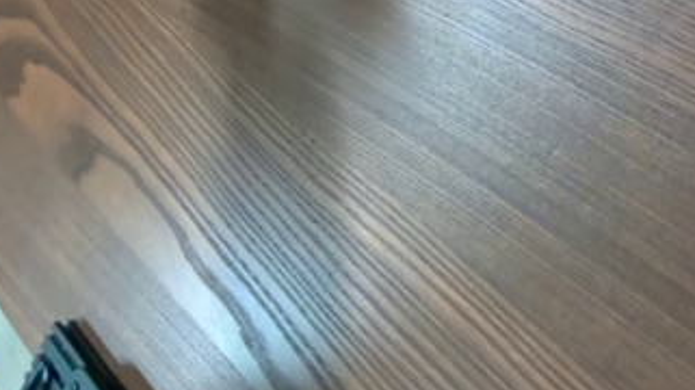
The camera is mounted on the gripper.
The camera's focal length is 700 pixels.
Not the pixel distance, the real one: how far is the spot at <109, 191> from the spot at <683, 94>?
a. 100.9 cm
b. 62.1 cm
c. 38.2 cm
c
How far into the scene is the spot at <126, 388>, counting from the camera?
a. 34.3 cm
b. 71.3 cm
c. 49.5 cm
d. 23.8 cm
c
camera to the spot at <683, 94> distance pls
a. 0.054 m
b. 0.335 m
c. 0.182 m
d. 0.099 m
b
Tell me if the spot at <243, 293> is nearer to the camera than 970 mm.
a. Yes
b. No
a
